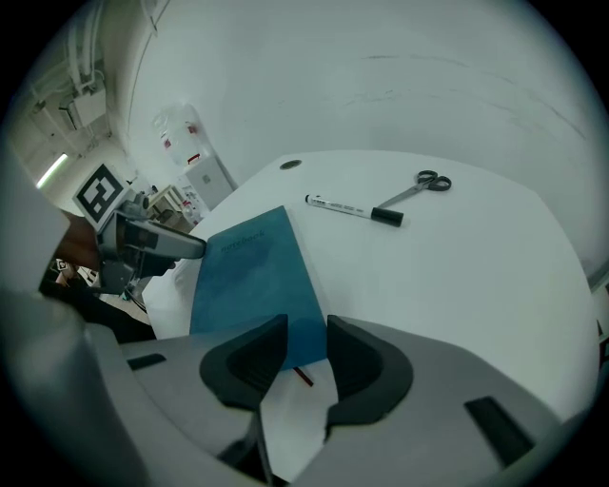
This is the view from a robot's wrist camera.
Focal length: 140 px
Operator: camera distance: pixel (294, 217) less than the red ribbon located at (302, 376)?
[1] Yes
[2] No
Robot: 2
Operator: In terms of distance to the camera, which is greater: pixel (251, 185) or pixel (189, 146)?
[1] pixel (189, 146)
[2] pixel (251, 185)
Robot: 1
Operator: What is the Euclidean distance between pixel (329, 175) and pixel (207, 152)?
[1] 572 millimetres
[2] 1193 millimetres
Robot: 2
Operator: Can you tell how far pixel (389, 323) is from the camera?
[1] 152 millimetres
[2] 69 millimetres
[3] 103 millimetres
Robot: 3
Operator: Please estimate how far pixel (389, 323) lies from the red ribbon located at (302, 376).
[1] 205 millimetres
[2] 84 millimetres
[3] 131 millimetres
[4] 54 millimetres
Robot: 2
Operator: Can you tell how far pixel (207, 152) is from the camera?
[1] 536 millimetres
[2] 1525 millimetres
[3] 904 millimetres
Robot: 3
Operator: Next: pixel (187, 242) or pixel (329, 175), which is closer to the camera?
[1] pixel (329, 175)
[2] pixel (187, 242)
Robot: 2
